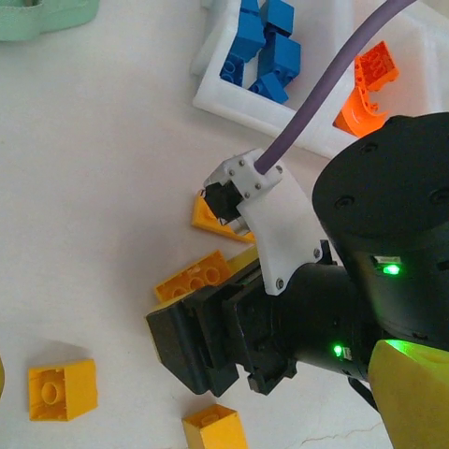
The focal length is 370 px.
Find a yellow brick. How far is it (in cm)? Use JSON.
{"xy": [63, 390], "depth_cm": 22.9}
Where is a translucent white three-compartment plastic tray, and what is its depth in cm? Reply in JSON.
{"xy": [435, 51], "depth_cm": 39.5}
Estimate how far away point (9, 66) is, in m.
0.29
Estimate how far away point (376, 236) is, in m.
0.10
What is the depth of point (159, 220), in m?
0.31
